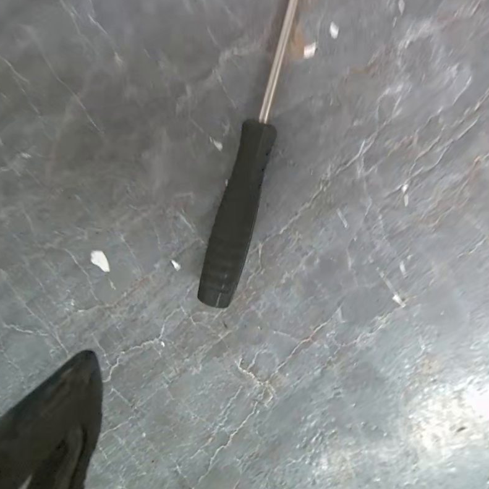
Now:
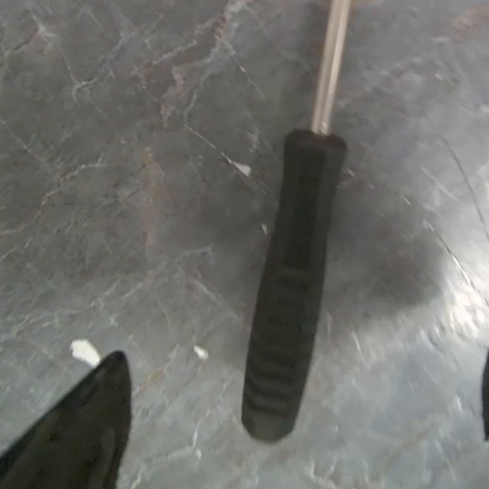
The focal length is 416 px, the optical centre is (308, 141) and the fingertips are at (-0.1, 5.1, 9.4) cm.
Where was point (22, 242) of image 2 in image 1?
[76, 181]
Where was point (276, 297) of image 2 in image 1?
[229, 208]
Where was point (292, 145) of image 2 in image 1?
[246, 126]
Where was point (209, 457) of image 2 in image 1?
[169, 347]
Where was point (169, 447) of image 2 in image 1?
[142, 338]
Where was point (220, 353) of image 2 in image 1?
[188, 266]
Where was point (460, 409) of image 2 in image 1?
[340, 318]
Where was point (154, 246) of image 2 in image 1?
[157, 189]
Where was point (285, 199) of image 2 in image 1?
[240, 157]
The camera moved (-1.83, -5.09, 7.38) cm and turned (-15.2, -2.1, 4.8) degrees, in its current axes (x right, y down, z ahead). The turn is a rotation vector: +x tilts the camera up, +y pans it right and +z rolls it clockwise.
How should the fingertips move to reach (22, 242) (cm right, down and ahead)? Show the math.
Same point in image 1: (76, 181)
Lens distortion: small
With the camera's turn undone = (76, 181) rotated by (15.2, 2.1, -4.8) degrees = (94, 89)
Shift in y = 89 - 242 = -153 px
Pixels from centre = 89 - 141 = -52 px
Depth = (focal length * move down - pixels from centre * move ahead) / shift = (416 * (-5.09) - (-52) * 7.38) / (-153) = (-2117.44 - (-383.76)) / (-153) = -1733.68 / (-153) = 11.3 cm
Right of the camera ≈ -7.8 cm
Down from the camera ≈ 2.6 cm
From the fingertips = (right, down, depth) - fingertips = (-7.8, 2.6, 11.3) - (-0.1, 5.1, 9.4) = (-7.7, -2.5, 1.9) cm
If I closed now, would that point be between the fingertips? no
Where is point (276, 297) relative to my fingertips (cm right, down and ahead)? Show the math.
Same point in image 1: (229, 208)
Lens distortion: small
With the camera's turn undone = (229, 208) rotated by (15.2, 2.1, -4.8) degrees = (247, 103)
Shift in y = 103 - 297 = -194 px
Pixels from centre = 103 - 141 = -38 px
Depth = (focal length * move down - pixels from centre * move ahead) / shift = (416 * (-5.09) - (-38) * 7.38) / (-194) = (-2117.44 - (-280.44)) / (-194) = -1837 / (-194) = 9.5 cm
Right of the camera ≈ -0.7 cm
Down from the camera ≈ 3.3 cm
From the fingertips = (right, down, depth) - fingertips = (-0.7, 3.3, 9.5) - (-0.1, 5.1, 9.4) = (-0.6, -1.8, 0.1) cm
If I closed now, would that point be between the fingertips? maybe
